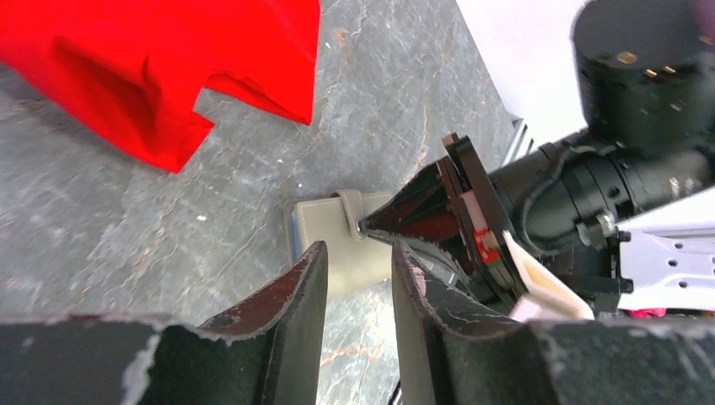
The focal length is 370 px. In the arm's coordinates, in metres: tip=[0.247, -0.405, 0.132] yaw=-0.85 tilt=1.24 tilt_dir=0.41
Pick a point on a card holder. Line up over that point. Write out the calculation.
Card holder: pixel (321, 219)
Where the gripper would land: (232, 265)
Gap right in the picture ≈ 0.058 m
Gap up in the picture ≈ 0.036 m
Picture right, in the arm's axes = (cos(yaw), sin(yaw)) = (cos(-0.85), sin(-0.85)) = (0.660, -0.751)
Picture up, in the arm's axes = (-sin(yaw), cos(yaw)) = (0.751, 0.660)
Move = gap right · picture right + gap up · picture up = 0.058 · (0.660, -0.751) + 0.036 · (0.751, 0.660) = (0.065, -0.020) m
New position = tip + move = (0.247, -0.405) + (0.065, -0.020) = (0.312, -0.425) m
Distance to move = √(0.065² + (-0.020)²) = 0.068 m
Already lined up (within 0.02 m)? 0.068 ≥ 0.02, so no
